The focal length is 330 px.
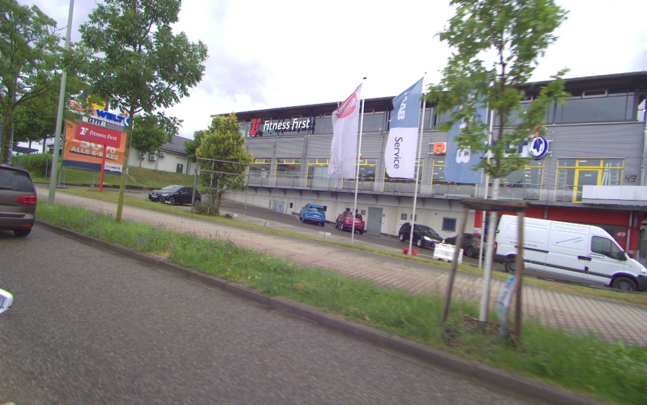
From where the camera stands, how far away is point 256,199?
36.9m

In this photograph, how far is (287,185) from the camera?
107 feet

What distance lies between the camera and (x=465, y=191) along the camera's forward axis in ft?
78.3

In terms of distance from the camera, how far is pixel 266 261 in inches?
272

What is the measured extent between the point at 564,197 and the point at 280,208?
24192mm

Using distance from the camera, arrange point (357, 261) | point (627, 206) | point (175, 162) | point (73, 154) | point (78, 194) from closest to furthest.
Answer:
point (357, 261), point (627, 206), point (78, 194), point (73, 154), point (175, 162)

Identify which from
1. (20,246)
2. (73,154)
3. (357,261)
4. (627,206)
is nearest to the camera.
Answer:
(20,246)

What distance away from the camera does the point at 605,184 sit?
70.8ft

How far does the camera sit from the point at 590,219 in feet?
69.5

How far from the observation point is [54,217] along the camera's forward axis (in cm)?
1035

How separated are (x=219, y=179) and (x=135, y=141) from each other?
31.2 meters

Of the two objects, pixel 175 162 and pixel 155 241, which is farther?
pixel 175 162

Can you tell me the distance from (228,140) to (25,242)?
12276mm

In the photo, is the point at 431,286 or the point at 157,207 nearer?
the point at 431,286

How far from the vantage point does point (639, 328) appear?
5.97m

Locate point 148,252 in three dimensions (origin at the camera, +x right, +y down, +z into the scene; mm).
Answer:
(-3928, 874, 7396)

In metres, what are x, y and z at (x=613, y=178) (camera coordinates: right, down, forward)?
(18.38, -2.06, 21.20)

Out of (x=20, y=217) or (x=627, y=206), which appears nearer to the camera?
(x=20, y=217)

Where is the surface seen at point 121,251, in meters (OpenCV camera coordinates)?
(-4.64, 0.88, 7.58)

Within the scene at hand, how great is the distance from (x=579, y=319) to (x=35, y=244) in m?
11.1

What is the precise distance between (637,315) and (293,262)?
24.4 feet

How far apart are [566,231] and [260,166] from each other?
1264 inches

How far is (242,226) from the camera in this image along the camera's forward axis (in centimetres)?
1509
